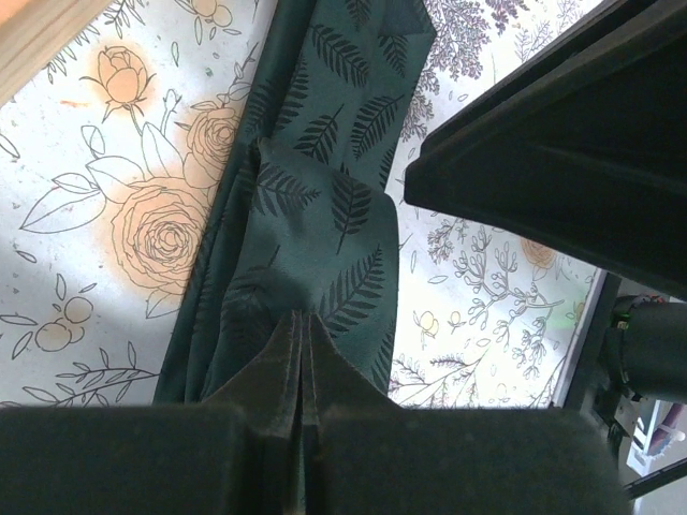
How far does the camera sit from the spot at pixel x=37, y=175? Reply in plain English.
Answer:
Its depth is about 0.134 m.
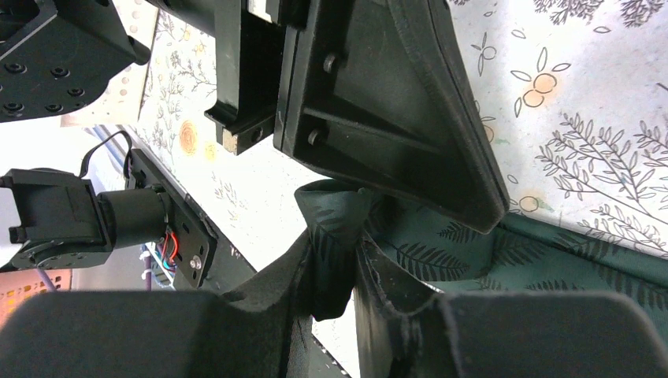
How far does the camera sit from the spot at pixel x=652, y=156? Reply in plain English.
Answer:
Its depth is about 0.140 m.
